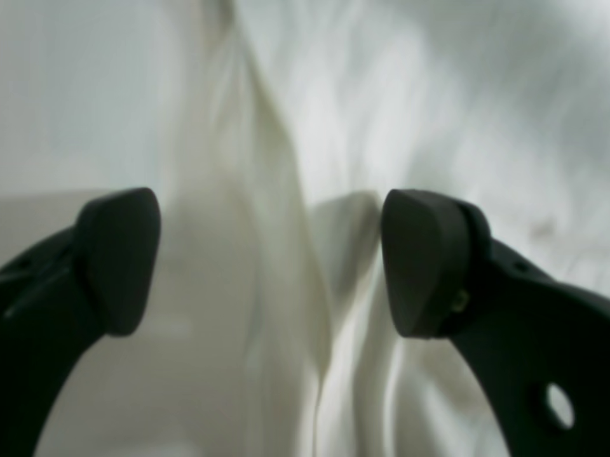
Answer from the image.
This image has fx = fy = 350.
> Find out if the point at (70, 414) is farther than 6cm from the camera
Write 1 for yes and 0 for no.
1
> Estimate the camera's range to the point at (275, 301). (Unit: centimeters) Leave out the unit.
11
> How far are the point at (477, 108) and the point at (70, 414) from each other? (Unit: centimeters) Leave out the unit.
17
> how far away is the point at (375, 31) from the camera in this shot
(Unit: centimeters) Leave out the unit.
11
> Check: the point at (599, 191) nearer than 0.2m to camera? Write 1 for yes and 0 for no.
1
